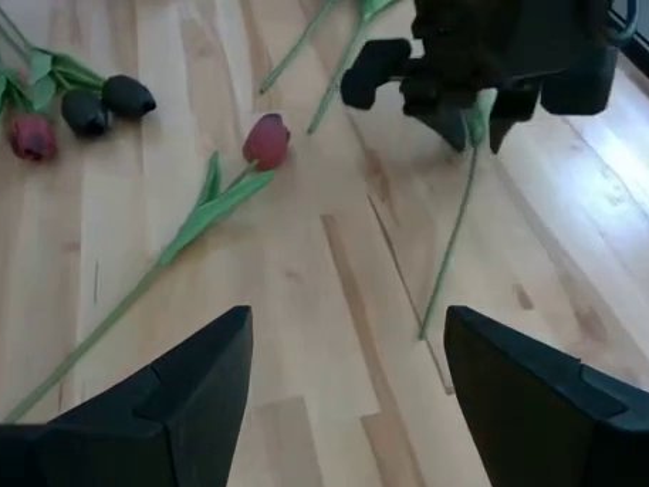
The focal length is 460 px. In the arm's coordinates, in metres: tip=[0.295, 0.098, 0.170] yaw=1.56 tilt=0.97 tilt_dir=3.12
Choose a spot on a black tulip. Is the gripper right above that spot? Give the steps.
Black tulip: pixel (128, 100)
Going straight down, the gripper lands at: (328, 472)
Gap right in the image: about -0.169 m
Gap up in the image: about 0.284 m
Image right, in the arm's axes = (cos(yaw), sin(yaw)) = (cos(1.56), sin(1.56)) = (0.011, 1.000)
Image up, in the arm's axes = (-sin(yaw), cos(yaw)) = (-1.000, 0.011)
Move = gap right * image right + gap up * image up = -0.169 * (0.011, 1.000) + 0.284 * (-1.000, 0.011) = (-0.286, -0.166) m
Goal = tip + move = (0.295, 0.098) + (-0.286, -0.166) = (0.009, -0.068) m
Length of the move = sqrt((-0.286)^2 + (-0.166)^2) = 0.331 m
Lined up (within 0.02 m)? 0.331 >= 0.02, so no
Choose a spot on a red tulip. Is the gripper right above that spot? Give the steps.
Red tulip: pixel (267, 139)
Going straight down, the gripper lands at: (328, 472)
Gap right in the image: about -0.048 m
Gap up in the image: about 0.242 m
Image right, in the arm's axes = (cos(yaw), sin(yaw)) = (cos(1.56), sin(1.56)) = (0.011, 1.000)
Image up, in the arm's axes = (-sin(yaw), cos(yaw)) = (-1.000, 0.011)
Move = gap right * image right + gap up * image up = -0.048 * (0.011, 1.000) + 0.242 * (-1.000, 0.011) = (-0.243, -0.045) m
Goal = tip + move = (0.295, 0.098) + (-0.243, -0.045) = (0.052, 0.053) m
Length of the move = sqrt((-0.243)^2 + (-0.045)^2) = 0.247 m
Lined up (within 0.02 m)? 0.247 >= 0.02, so no
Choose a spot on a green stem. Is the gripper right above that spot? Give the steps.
Green stem: pixel (277, 71)
Going straight down, the gripper lands at: (328, 472)
Gap right in the image: about -0.048 m
Gap up in the image: about 0.371 m
Image right, in the arm's axes = (cos(yaw), sin(yaw)) = (cos(1.56), sin(1.56)) = (0.011, 1.000)
Image up, in the arm's axes = (-sin(yaw), cos(yaw)) = (-1.000, 0.011)
Move = gap right * image right + gap up * image up = -0.048 * (0.011, 1.000) + 0.371 * (-1.000, 0.011) = (-0.372, -0.044) m
Goal = tip + move = (0.295, 0.098) + (-0.372, -0.044) = (-0.077, 0.054) m
Length of the move = sqrt((-0.372)^2 + (-0.044)^2) = 0.375 m
Lined up (within 0.02 m)? 0.375 >= 0.02, so no
